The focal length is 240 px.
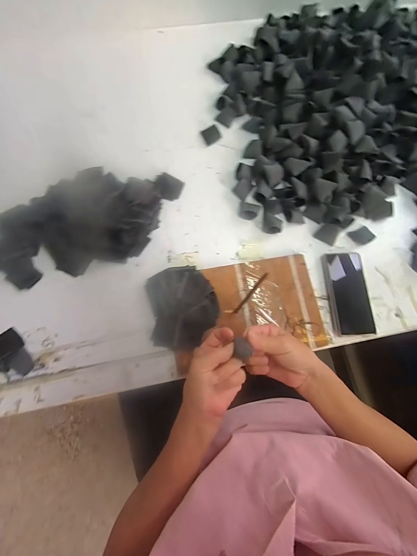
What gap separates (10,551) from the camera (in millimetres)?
961

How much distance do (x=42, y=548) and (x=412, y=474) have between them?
1.443 metres

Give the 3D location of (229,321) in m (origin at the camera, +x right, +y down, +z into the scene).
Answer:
(0.038, 0.079, 0.435)

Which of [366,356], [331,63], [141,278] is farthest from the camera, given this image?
[366,356]

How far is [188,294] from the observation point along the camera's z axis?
0.422 meters

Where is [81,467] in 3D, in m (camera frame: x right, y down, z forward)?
(-0.559, 0.836, 1.067)

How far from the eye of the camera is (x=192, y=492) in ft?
0.891

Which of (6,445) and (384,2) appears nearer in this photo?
(384,2)

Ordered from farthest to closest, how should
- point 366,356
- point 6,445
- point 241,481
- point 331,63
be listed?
point 6,445, point 366,356, point 331,63, point 241,481

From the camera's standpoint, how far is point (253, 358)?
1.123 feet

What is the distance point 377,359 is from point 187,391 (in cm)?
85.3

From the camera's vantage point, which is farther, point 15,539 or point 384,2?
point 15,539

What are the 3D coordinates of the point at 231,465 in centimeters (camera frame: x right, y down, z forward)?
(2.7, 21.8, 28.1)

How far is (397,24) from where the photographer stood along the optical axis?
60.3cm

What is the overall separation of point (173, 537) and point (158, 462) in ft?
0.257

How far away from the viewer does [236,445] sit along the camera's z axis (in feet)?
0.981

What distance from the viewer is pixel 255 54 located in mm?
600

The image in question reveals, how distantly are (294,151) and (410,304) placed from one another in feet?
1.256

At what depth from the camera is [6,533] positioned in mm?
975

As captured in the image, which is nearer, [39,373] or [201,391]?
[201,391]

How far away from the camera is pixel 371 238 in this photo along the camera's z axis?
48.9cm

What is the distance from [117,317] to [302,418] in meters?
0.370

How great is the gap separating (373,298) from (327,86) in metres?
0.471
